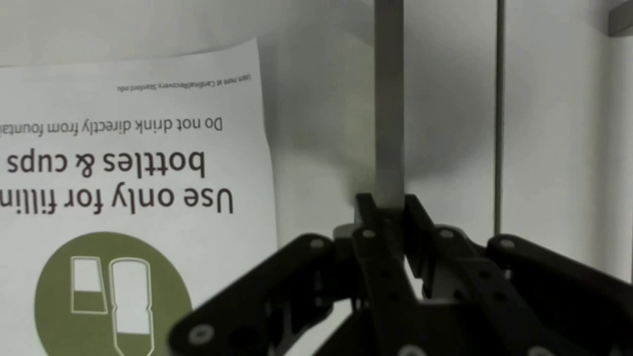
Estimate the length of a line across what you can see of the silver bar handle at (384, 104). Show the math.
True size ≈ 1.2 cm
Edges: (374, 104), (404, 104)
Apparent size = 404 - 374 = 30 px
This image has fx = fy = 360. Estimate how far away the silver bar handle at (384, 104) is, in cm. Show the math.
Depth = focal length × true size / apparent size = 360 × 1.2 / 30 = 14.4 cm
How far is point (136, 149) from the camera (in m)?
0.201
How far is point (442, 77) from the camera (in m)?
0.182
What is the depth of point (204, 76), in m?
0.195
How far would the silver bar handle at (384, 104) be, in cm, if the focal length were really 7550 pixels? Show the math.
Depth = focal length × true size / apparent size = 7550 × 1.2 / 30 = 302.0 cm
